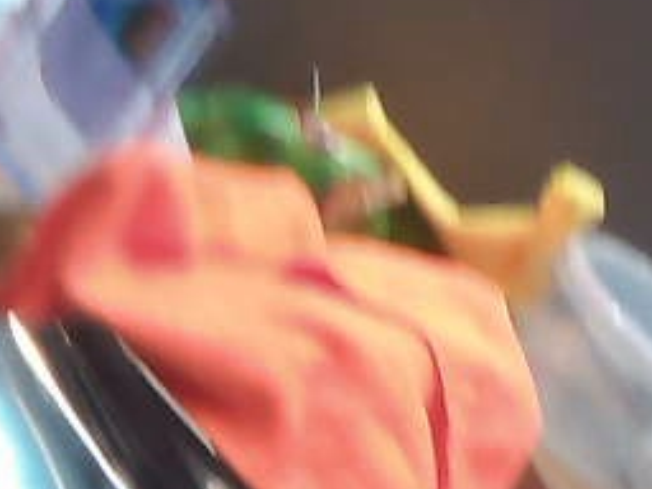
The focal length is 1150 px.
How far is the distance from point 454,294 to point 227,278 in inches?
4.11

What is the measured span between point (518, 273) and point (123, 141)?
0.836 ft

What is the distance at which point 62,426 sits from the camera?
1.267ft

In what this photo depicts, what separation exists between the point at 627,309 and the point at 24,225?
0.357 m

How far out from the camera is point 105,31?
1.453 ft

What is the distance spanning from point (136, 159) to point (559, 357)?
26.0cm

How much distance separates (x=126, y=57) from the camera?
446 millimetres

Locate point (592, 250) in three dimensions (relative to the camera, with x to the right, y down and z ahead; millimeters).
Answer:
(154, 3, 659)

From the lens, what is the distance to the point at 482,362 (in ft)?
1.553

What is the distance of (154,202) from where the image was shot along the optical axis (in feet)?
1.430

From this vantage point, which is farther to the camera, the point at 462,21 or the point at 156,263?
the point at 462,21

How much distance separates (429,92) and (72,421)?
1.365 feet

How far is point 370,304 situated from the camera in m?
0.467

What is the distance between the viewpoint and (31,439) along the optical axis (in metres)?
0.374

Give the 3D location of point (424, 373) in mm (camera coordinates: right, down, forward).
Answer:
(38, 50, 448)

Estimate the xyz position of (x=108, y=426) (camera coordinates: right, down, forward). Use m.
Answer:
(-0.072, 0.061, 0.397)

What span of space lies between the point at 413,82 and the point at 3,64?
334 millimetres

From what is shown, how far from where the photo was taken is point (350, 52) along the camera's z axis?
728 millimetres

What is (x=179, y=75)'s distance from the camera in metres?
0.460
